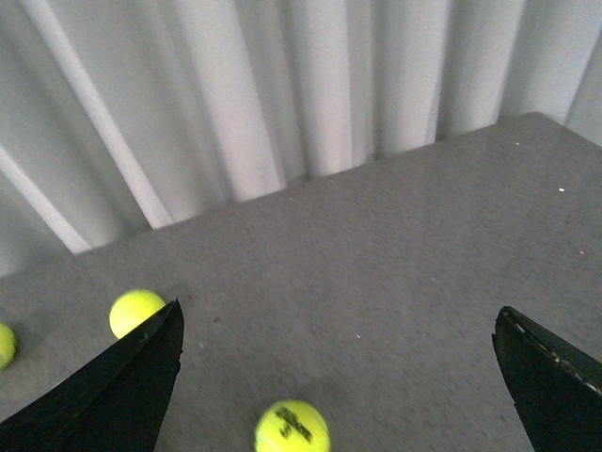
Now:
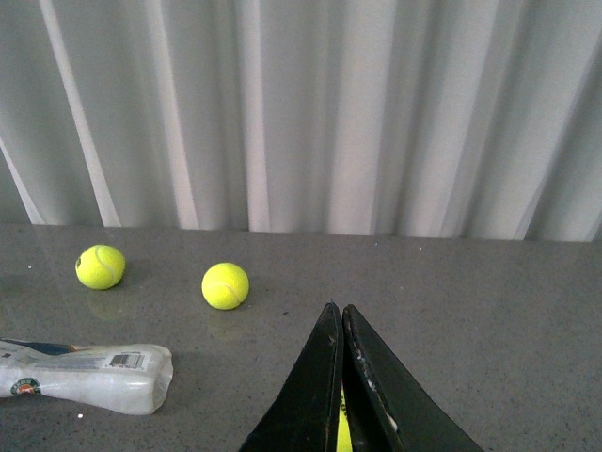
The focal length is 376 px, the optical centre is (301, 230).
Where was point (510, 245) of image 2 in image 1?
[423, 152]
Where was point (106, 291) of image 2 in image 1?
[4, 372]
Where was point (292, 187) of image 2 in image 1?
[177, 169]
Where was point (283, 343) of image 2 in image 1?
[224, 357]
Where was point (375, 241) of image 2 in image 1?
[289, 195]
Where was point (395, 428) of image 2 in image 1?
on the gripper
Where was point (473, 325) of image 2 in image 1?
[408, 260]
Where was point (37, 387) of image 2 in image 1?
out of view
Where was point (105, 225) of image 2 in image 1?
out of view
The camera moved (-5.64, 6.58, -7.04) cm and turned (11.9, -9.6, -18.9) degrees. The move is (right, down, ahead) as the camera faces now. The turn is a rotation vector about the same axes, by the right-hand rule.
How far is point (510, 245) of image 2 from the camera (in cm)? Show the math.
In image 1: (423, 152)
Lens distortion: small
With the camera's turn undone = (423, 152) rotated by (-11.9, 9.6, 18.9) degrees = (502, 284)
Parallax in y = 284 − 245 = 39 px
Pixels from centre = 284 − 230 = 54 px
Depth = (focal length × move down − pixels from centre × move ahead) / parallax = (376 × 6.58 − 54 × (-7.04)) / 39 = (2474.08 − (-380.16)) / 39 = 2854.24 / 39 = 73.2 cm
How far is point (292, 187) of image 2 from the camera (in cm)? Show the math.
In image 1: (177, 169)
Lens distortion: small
With the camera's turn undone = (177, 169) rotated by (-11.9, 9.6, 18.9) degrees = (257, 222)
Parallax in x = 257 − 292 = -35 px
Pixels from centre = 257 − 301 = -44 px
Depth = (focal length × move right − pixels from centre × move ahead) / parallax = (376 × (-5.64) − (-44) × (-7.04)) / (-35) = (-2120.64 − 309.76) / (-35) = -2430.4 / (-35) = 69.4 cm
